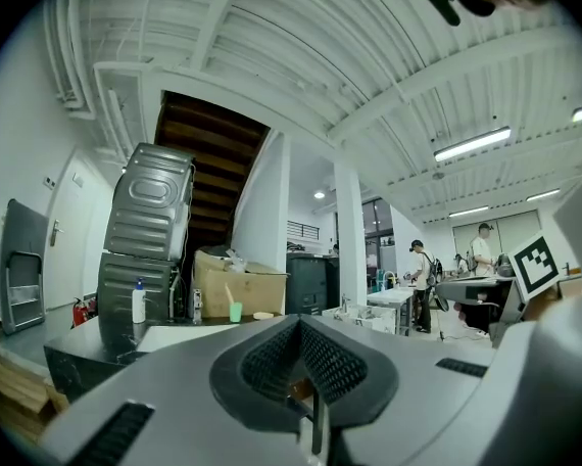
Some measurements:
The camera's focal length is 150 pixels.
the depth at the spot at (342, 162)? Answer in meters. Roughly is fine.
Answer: 1.99 m.
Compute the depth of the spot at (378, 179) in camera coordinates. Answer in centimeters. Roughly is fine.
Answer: 258 cm.
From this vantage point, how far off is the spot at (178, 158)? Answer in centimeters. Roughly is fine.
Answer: 100 cm.
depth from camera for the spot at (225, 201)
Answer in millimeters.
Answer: 2262 mm.
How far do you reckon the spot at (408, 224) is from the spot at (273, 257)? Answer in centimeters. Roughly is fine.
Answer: 613 cm.
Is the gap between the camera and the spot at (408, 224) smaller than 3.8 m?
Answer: No.
